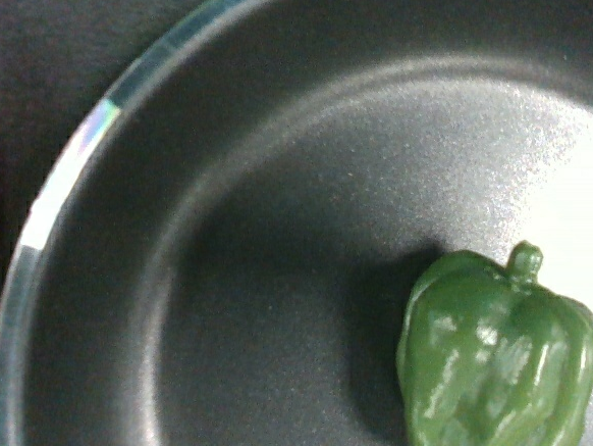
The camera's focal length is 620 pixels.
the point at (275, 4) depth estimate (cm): 14.8
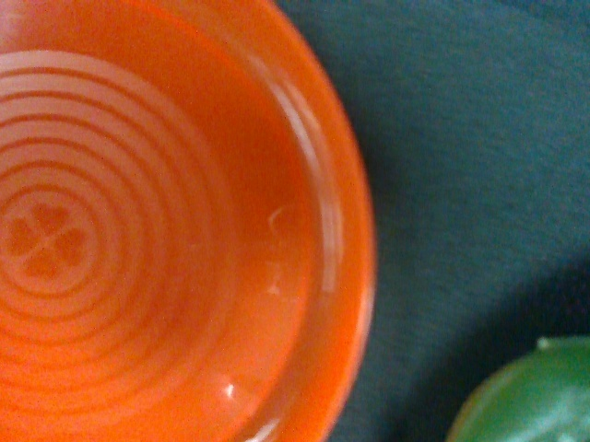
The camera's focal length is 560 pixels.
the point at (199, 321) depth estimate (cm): 16.3
